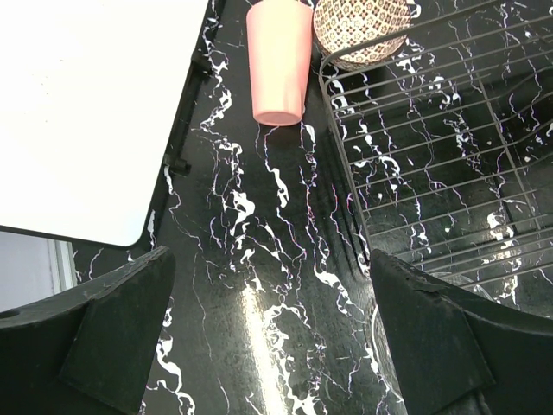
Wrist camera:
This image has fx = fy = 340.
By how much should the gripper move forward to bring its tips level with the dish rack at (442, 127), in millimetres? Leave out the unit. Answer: 283
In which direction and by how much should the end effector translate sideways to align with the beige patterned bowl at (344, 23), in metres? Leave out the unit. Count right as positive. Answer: 0.088
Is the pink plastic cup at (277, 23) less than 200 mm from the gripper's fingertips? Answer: no
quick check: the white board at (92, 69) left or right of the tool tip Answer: left
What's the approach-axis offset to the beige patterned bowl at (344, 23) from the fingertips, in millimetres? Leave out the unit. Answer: 398
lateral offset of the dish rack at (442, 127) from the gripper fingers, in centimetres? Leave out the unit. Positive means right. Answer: 21.4
